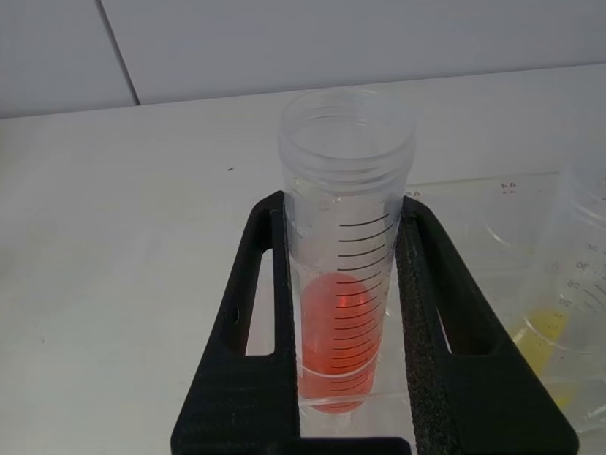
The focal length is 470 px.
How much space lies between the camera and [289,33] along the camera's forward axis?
0.331 meters

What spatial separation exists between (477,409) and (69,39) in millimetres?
349

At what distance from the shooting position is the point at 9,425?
21.2 centimetres

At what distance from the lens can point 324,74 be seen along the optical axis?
14.14 inches

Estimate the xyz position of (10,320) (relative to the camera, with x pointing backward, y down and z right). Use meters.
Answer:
(-0.248, 0.049, -0.155)

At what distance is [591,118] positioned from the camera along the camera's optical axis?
32.6cm

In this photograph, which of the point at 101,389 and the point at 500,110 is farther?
the point at 500,110

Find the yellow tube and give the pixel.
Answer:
(577, 273)

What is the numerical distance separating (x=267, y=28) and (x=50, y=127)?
17.9cm

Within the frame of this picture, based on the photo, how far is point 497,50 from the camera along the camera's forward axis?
1.168 ft

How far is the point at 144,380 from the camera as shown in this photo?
0.730 ft

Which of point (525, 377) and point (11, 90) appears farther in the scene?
point (11, 90)

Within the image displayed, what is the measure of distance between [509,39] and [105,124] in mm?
308

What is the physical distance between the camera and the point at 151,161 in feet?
1.057

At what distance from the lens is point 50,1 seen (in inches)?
11.80

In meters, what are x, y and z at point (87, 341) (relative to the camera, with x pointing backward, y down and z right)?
(-0.238, 0.058, -0.109)

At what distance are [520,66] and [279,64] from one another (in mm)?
190

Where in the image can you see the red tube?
(343,260)

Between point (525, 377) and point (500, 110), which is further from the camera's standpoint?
point (500, 110)
